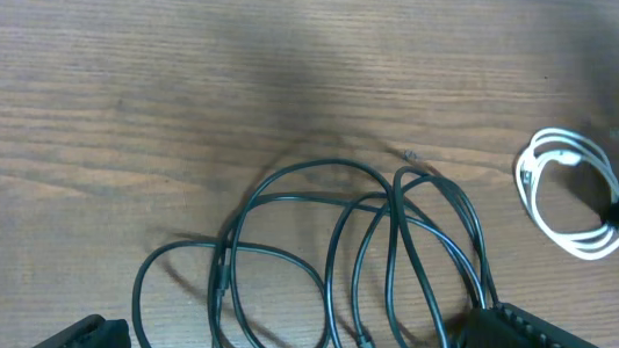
(1) Is the gap between the fingertips and the small plug at (367, 347) smaller than 50 centimetres? Write 1 for yes and 0 for no.
Solution: 1
